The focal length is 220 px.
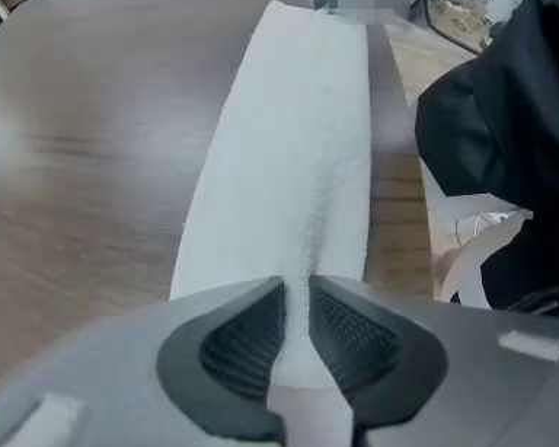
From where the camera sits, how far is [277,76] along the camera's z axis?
0.444 feet

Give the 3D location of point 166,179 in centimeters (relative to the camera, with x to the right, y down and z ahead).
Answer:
(-7.3, -2.5, 13.1)

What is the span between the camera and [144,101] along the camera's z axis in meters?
0.137

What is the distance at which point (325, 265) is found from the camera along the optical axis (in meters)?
0.127

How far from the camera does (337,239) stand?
0.128 meters

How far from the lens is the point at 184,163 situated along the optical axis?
133 mm

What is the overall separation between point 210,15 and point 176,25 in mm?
36

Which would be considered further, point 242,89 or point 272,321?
point 242,89

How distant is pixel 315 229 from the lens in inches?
5.02

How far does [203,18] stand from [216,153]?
0.163 metres

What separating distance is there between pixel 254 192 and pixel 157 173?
65 mm

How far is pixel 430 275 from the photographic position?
0.130 meters

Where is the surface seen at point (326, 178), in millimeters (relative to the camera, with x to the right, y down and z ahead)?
(29, -27, 129)

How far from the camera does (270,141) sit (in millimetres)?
132

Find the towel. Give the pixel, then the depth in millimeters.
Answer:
[296,140], 131 millimeters

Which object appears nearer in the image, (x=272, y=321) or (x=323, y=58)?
(x=272, y=321)

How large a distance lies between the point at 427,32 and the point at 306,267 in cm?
222.7

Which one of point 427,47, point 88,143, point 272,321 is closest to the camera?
point 272,321
